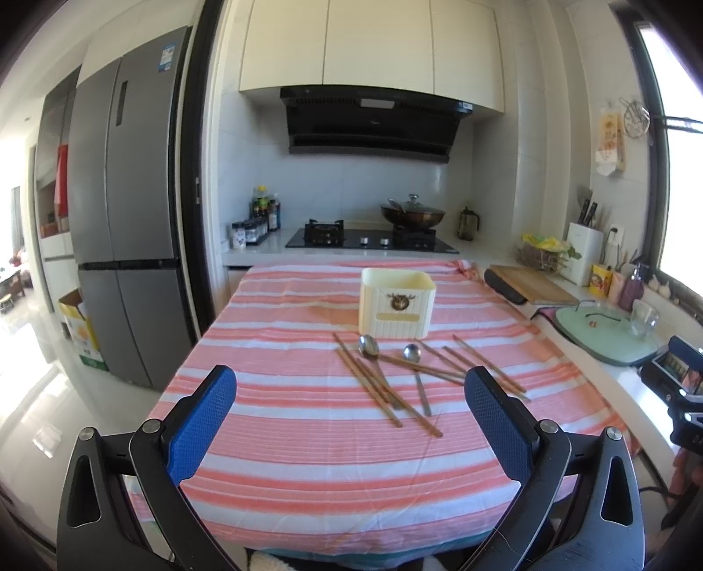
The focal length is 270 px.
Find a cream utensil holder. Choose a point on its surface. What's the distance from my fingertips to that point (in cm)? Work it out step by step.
Where the fingertips would meet: at (348, 361), depth ≈ 13.1 cm
Cream utensil holder: at (396, 300), depth ≈ 56.8 cm
Forward = object depth − fingertip depth = 56.8 − 13.1 = 43.7 cm
Right of the fingertips ≈ 10.0 cm
Down from the fingertips ≈ -1.4 cm
Distance = √(forward² + right² + down²) = √(43.7² + 10.0² + (-1.4)²) = 44.9 cm
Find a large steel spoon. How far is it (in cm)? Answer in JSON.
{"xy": [411, 353], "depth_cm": 53.3}
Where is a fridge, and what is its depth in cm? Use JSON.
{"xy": [132, 298], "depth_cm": 100.8}
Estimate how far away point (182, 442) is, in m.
0.063
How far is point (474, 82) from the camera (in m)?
0.918
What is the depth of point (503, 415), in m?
0.074
